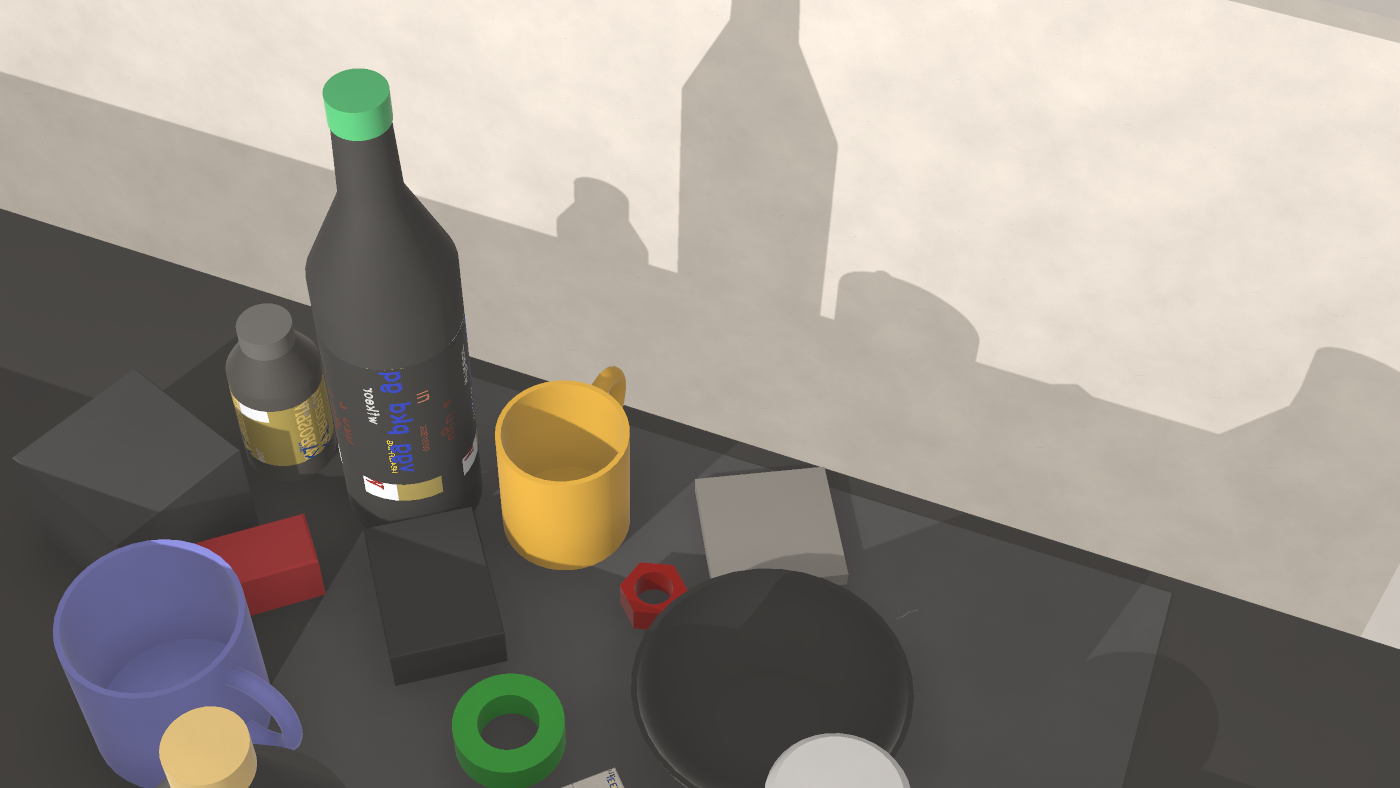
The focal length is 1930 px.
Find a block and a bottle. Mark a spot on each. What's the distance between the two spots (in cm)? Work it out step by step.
Block: pixel (272, 563), depth ≈ 102.8 cm
Bottle: pixel (390, 323), depth ≈ 93.8 cm
Offset across the image ≈ 14.6 cm
Depth offset = 102.8 - 93.8 = 9.0 cm
Distance = sqrt(offset across the image^2 + depth offset^2) = sqrt(14.6^2 + 9.0^2) = 17.2 cm
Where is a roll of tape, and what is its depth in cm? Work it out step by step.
Pixel: (509, 701)
Opposite edges: (452, 731), (564, 731)
Span in pixels = 564 - 452 = 112 px
True span ≈ 5.7 cm
Distance = focal length * true span / span in pixels = 1930 * 5.7 / 112 = 98.2 cm
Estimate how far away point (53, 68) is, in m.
1.536
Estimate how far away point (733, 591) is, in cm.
103.4
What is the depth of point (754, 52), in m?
1.253
